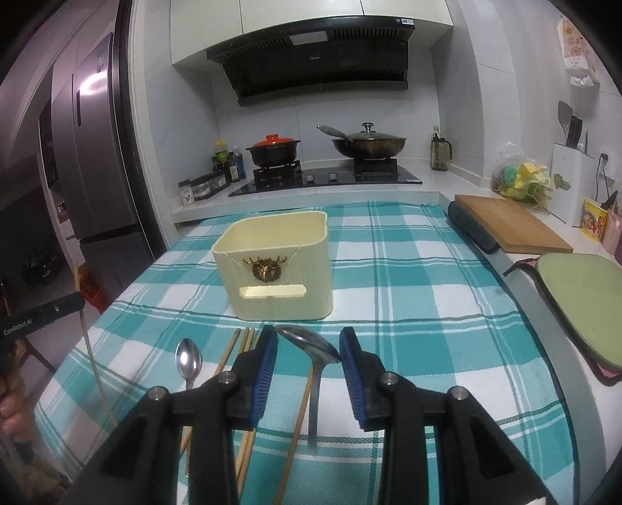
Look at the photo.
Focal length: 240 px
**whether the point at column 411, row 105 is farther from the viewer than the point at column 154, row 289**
yes

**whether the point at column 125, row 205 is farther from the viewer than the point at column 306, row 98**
no

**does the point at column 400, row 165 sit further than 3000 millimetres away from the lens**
no

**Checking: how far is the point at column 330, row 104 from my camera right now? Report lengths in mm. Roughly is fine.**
approximately 1040 millimetres

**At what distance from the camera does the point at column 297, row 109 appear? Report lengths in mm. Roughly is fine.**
approximately 1080 millimetres

